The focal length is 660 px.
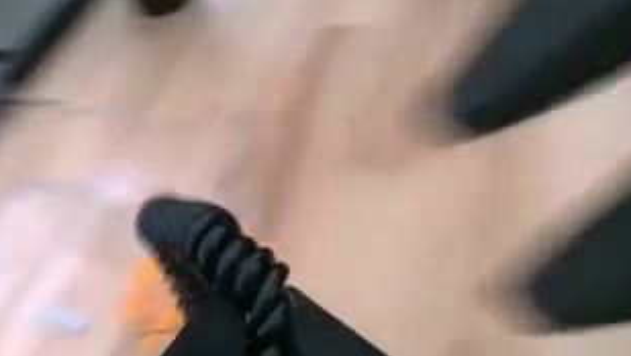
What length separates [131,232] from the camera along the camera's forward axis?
42.9 cm

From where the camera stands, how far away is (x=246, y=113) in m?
0.502

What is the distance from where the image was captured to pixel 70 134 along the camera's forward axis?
507mm

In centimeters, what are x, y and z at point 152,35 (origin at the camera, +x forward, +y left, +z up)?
(59.1, 14.9, 12.9)

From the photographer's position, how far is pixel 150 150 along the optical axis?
484 mm

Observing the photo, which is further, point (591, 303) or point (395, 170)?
point (395, 170)

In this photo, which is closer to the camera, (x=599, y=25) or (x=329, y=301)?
(x=599, y=25)

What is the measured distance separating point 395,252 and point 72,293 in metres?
0.201

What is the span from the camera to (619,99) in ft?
1.524

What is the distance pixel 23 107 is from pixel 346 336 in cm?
52.7

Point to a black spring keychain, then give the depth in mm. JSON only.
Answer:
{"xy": [233, 275], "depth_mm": 104}

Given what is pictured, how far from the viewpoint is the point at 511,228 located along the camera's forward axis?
40.6 cm

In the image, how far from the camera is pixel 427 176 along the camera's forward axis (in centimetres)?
43.9

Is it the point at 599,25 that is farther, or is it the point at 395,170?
the point at 395,170

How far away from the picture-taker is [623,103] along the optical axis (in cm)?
46.3

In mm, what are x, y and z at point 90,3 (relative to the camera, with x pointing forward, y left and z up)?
(643, 225, 176)

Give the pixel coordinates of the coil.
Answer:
(258, 352)

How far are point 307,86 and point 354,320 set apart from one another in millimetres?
208

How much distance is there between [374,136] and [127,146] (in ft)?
0.599
